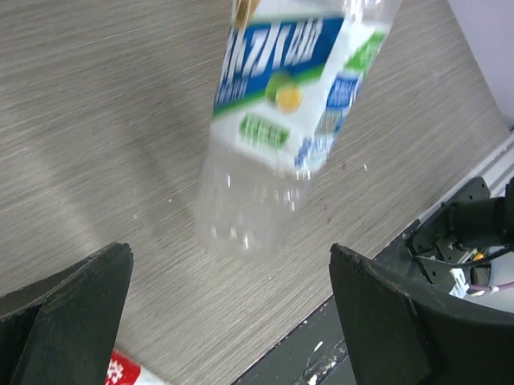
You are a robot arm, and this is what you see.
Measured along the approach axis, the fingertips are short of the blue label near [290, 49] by 5.1cm.
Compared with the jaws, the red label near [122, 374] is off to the left.
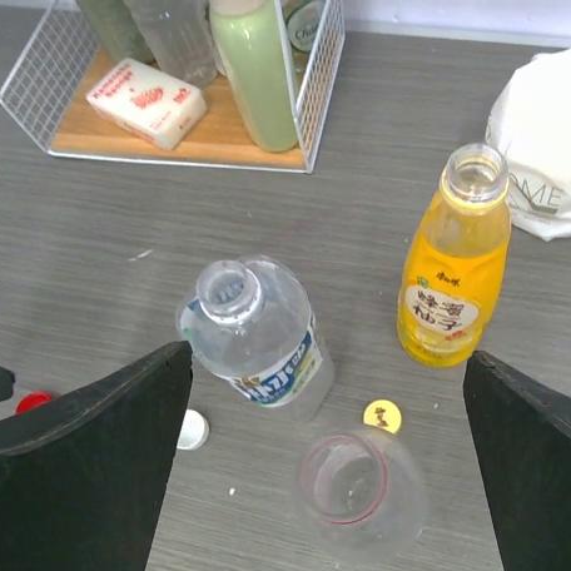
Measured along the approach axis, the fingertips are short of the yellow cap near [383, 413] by 9.6cm.
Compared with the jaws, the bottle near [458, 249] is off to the right.
